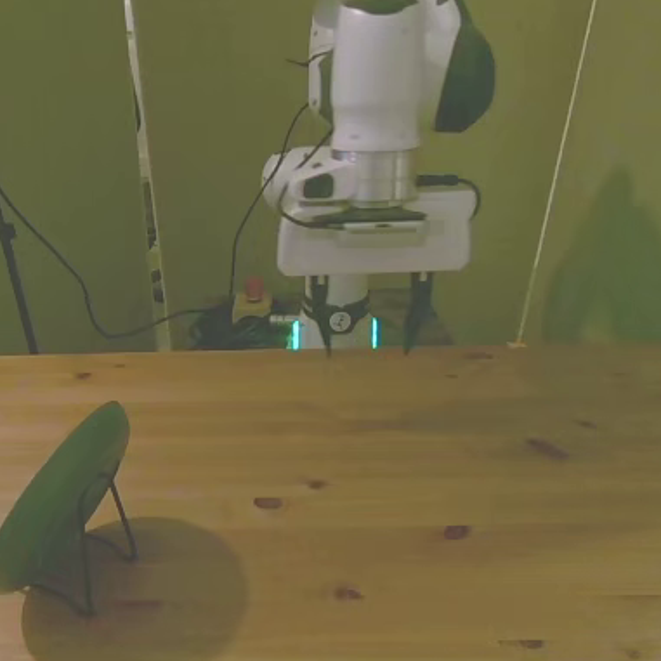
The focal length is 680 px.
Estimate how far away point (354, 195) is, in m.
0.653
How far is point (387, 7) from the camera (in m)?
0.588
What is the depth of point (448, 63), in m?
0.670
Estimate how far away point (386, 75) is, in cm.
60.1
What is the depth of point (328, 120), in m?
0.692
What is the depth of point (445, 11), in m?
0.720
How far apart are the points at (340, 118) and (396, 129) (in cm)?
5.4
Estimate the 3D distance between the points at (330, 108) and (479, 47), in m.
0.156
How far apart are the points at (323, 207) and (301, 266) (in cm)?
6.6
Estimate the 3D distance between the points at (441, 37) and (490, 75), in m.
0.062
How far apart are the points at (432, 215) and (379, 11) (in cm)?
19.2
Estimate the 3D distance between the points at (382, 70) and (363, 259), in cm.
17.9
